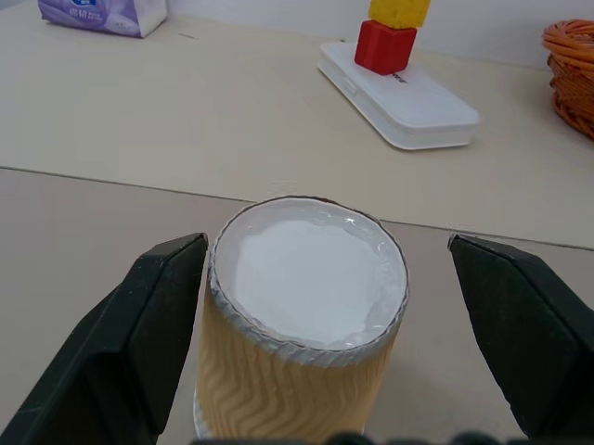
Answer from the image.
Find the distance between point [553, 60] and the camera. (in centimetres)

Approximately 42.5 centimetres.

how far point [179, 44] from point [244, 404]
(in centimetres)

Approximately 49.7 centimetres.

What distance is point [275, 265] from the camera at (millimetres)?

Approximately 99 millimetres.

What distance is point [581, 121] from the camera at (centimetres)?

Approximately 40.3 centimetres.

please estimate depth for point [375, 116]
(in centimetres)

Approximately 35.0 centimetres.

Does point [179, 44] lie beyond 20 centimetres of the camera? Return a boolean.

True

